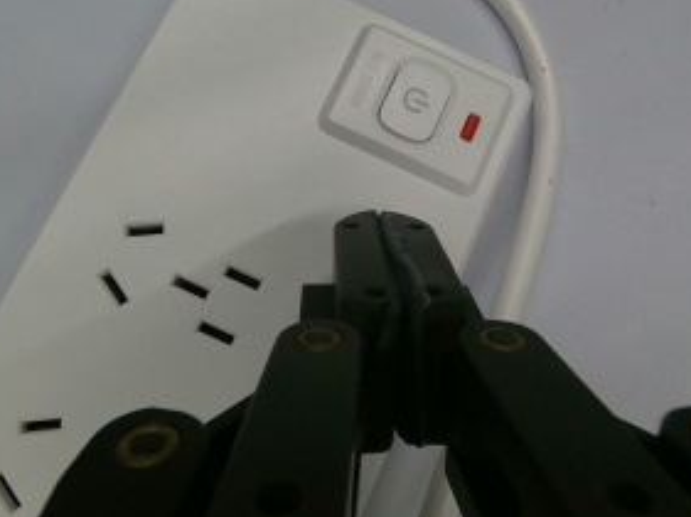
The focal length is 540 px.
<question>Would a robot that believes the white power strip is further right than the power button near (419, 92) in this view be mistaken?</question>
<answer>yes</answer>
<question>If this shot were displayed mirrored, like a selfie preview, is the red indicator on the left or right of the white power strip?</question>
<answer>left</answer>
<question>Bucketing x into two bins where bin 0 is the right half, which does the red indicator fall in, column 1 or column 0?</question>
<answer>column 0</answer>
